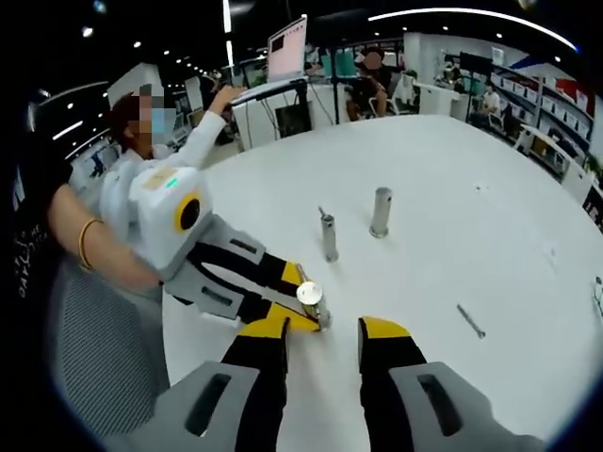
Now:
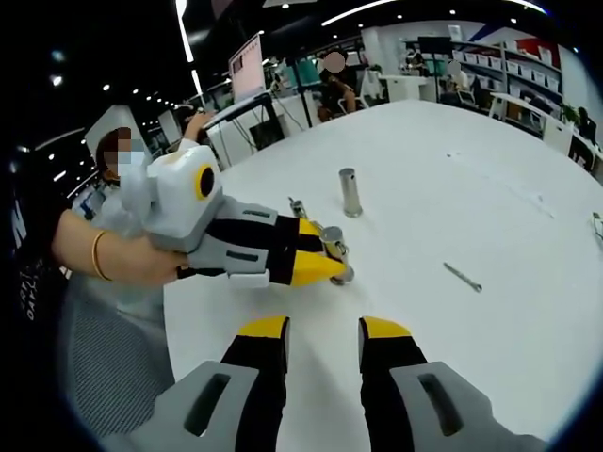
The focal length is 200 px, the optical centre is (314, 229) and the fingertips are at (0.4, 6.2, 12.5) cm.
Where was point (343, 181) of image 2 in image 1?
[377, 200]
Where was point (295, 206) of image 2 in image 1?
[326, 222]
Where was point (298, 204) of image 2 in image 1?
[329, 220]
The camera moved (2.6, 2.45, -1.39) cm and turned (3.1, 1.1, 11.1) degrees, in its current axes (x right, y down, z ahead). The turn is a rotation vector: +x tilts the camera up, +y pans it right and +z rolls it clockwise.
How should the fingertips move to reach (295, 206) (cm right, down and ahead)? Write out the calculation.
Match in image 1: (326, 222)
Lens distortion: small
Corrected for the turn = (326, 222) rotated by (-3.1, -1.1, -11.1) degrees = (322, 231)
Parallax in x = 322 − 295 = 27 px
Pixels from centre = 322 − 314 = 8 px
Depth = (focal length × move right − pixels from centre × move ahead) / parallax = (200 × 2.6 − 8 × (-1.39)) / 27 = (520 − (-11.12)) / 27 = 531.12 / 27 = 19.7 cm
Right of the camera = (x − centre x) × depth / focal length = (295 − 314) × 19.7 / 200 = -1.9 cm
Down from the camera = (y − centre y) × depth / focal length = (206 − 229) × 19.7 / 200 = -2.3 cm
From the fingertips = (right, down, depth) − fingertips = (-1.9, -2.3, 19.7) − (0.4, 6.2, 12.5) = (-2.3, -8.5, 7.2) cm
Between the fingers? no
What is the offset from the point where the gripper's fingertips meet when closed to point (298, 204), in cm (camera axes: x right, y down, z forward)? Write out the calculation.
Match in image 1: (329, 220)
Lens distortion: small
Corrected for the turn = (329, 220) rotated by (-3.1, -1.1, -11.1) degrees = (324, 228)
Parallax in x = 324 − 298 = 26 px
Pixels from centre = 324 − 314 = 10 px
Depth = (focal length × move right − pixels from centre × move ahead) / parallax = (200 × 2.6 − 10 × (-1.39)) / 26 = (520 − (-13.9)) / 26 = 533.9 / 26 = 20.5 cm
Right of the camera = (x − centre x) × depth / focal length = (298 − 314) × 20.5 / 200 = -1.6 cm
Down from the camera = (y − centre y) × depth / focal length = (204 − 229) × 20.5 / 200 = -2.6 cm
From the fingertips = (right, down, depth) − fingertips = (-1.6, -2.6, 20.5) − (0.4, 6.2, 12.5) = (-2.0, -8.8, 8.0) cm
Between the fingers? no
